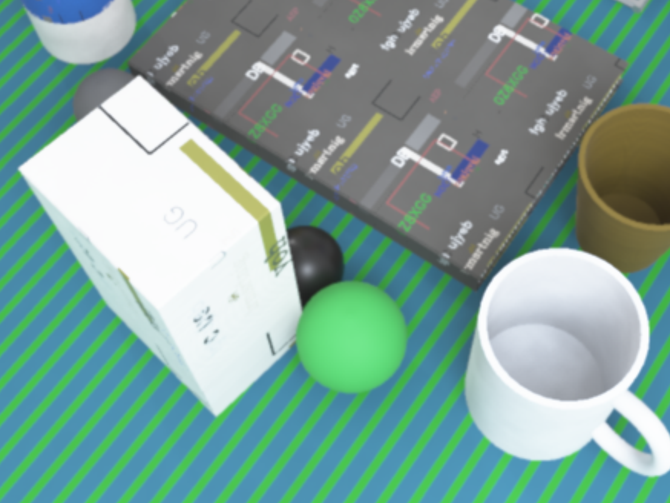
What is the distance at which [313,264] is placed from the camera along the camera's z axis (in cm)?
53.7

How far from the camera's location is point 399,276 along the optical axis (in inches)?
22.68

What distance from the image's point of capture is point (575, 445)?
51.4 centimetres

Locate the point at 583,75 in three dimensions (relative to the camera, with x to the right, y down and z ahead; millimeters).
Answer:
(147, -104, 603)

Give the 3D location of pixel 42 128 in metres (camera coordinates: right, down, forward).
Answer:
(-0.174, -0.074, 0.627)

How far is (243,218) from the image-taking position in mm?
422

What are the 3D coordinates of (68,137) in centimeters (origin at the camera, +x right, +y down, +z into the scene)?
(-11.2, -4.8, 44.2)

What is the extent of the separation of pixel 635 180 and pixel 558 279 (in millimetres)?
109

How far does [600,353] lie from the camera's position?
1.755 ft

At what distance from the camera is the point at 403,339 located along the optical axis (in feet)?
1.71

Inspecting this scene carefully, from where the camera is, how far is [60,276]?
0.59 meters

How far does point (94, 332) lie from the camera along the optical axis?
1.874 ft

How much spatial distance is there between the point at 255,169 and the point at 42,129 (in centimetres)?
13.1

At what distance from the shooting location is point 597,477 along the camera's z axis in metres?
0.53
